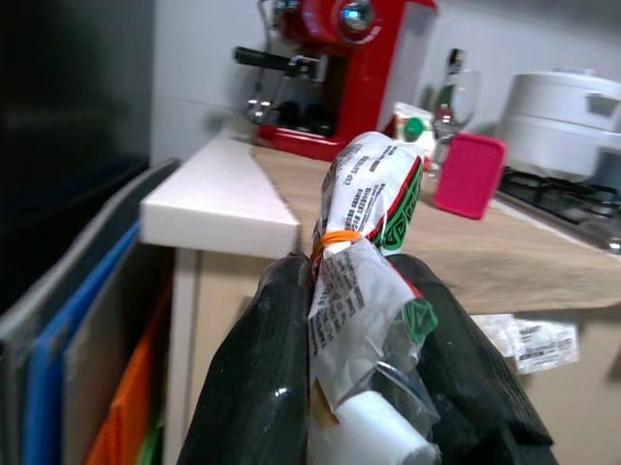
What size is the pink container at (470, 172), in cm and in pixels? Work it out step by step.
Physical span: about 9.2 cm
Edges: (459, 214), (481, 136)
Span in pixels = sqrt((481 - 459)^2 + (214 - 136)^2) = 81 px
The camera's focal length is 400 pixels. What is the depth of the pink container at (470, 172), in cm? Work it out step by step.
Distance from the camera = focal length * physical span / span in pixels = 400 * 9.2 / 81 = 45.4 cm
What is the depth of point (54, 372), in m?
0.268
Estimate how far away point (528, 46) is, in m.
0.863
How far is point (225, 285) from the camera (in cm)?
35.7
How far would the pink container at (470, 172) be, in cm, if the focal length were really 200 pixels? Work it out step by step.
Distance from the camera = focal length * physical span / span in pixels = 200 * 9.2 / 81 = 22.7 cm
